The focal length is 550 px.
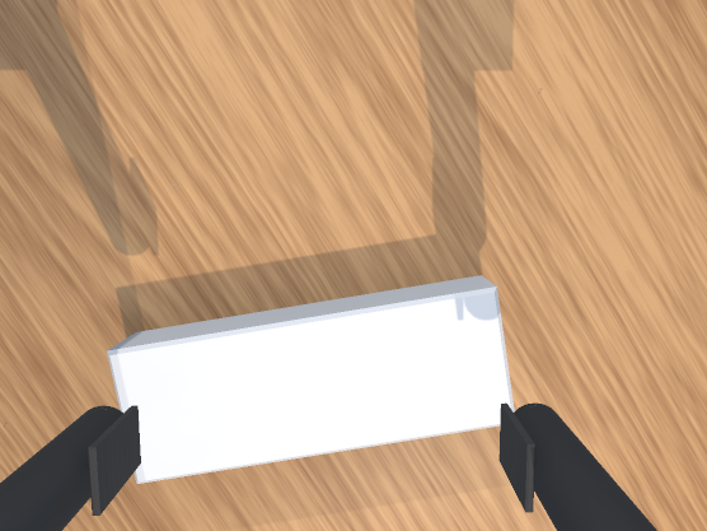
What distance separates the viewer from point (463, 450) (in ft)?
0.671

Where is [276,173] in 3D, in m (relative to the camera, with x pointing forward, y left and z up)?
(0.192, 0.027, 0.032)

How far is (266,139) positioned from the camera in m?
0.191

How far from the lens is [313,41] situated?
18.6cm

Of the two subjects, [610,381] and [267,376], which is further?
[610,381]

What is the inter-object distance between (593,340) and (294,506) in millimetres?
126

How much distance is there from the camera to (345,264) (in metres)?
0.196

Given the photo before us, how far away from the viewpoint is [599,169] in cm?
19.0

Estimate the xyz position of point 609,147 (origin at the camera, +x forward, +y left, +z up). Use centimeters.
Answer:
(18.9, -8.9, 4.1)

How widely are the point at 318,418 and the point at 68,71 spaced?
0.144 metres

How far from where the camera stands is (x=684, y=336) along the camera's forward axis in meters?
0.197

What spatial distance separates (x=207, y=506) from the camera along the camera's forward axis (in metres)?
0.209

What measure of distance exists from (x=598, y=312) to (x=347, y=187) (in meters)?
0.100

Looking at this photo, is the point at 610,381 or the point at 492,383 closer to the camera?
the point at 492,383

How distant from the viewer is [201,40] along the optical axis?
0.186 m

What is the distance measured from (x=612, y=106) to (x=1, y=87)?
0.686 ft
